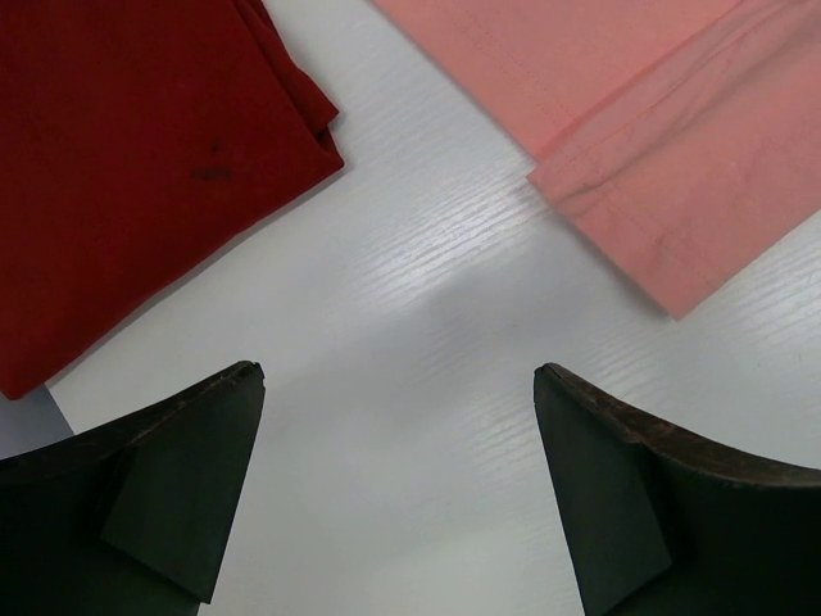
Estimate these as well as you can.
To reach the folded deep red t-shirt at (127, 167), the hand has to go left.
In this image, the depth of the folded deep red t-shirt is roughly 24.4 cm.
